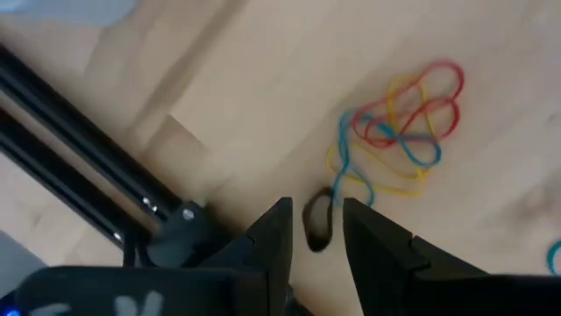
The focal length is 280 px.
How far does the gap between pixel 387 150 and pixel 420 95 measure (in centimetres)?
4.4

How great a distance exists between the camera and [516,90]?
18.2cm

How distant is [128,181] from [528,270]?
0.33m

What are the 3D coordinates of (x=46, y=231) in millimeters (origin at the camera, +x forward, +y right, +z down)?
(276, -233, 69)

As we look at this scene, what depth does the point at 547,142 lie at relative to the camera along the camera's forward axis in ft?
0.62

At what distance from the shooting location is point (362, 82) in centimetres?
19.6

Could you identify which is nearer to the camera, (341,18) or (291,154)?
(341,18)

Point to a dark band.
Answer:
[316, 219]

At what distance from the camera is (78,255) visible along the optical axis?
0.918ft

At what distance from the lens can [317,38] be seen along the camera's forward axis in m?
0.19

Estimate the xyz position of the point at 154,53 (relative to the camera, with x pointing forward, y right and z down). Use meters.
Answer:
(0.214, -0.097, -0.082)

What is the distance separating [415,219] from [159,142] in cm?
21.8

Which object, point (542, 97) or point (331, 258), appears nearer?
point (542, 97)

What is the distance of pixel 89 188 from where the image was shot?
0.24 m

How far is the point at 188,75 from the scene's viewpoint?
8.48 inches

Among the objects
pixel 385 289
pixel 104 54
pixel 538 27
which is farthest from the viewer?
pixel 104 54

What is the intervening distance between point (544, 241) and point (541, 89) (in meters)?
0.12

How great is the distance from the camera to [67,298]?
37 millimetres
